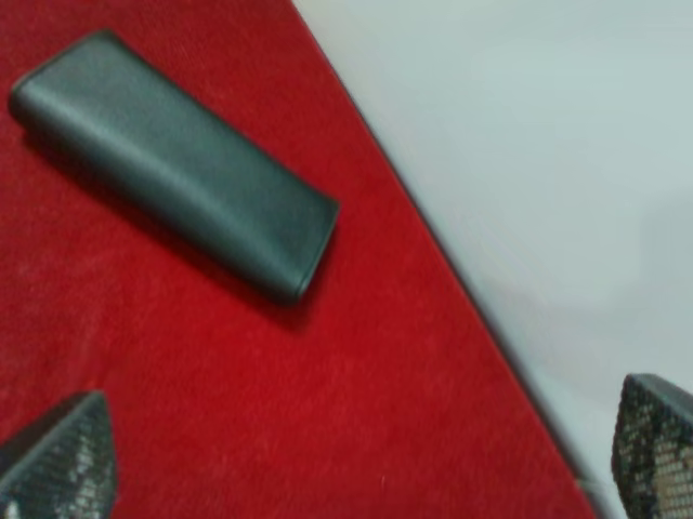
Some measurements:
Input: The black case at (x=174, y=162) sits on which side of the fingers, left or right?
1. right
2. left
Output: 2
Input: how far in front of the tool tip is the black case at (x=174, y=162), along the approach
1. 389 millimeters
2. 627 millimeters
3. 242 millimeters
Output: 3
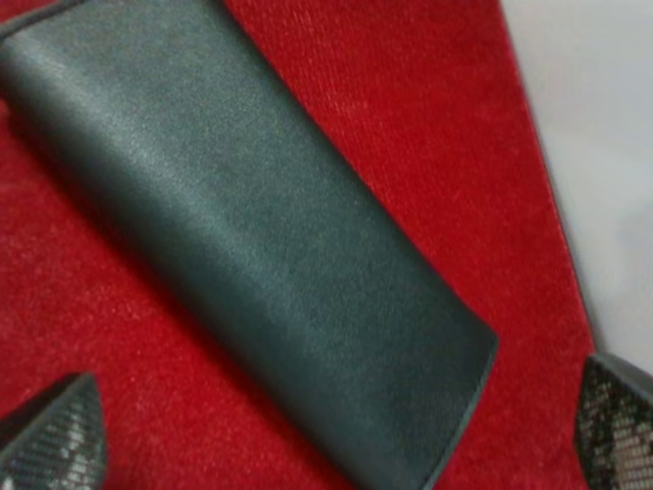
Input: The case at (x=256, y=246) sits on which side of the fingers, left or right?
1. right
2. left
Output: 2
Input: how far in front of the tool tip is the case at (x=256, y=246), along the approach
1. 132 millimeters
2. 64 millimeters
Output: 2
